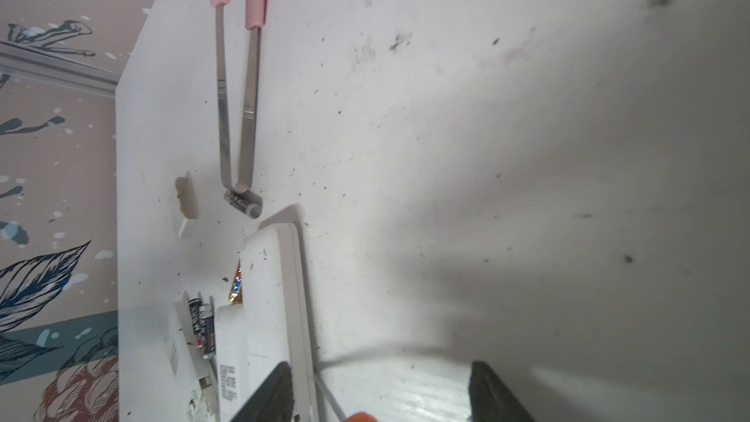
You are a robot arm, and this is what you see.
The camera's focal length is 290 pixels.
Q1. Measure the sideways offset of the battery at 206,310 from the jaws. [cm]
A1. Left by 15.4 cm.

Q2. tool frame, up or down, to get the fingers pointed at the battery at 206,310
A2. Down.

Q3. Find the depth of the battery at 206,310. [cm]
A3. 25.4 cm.

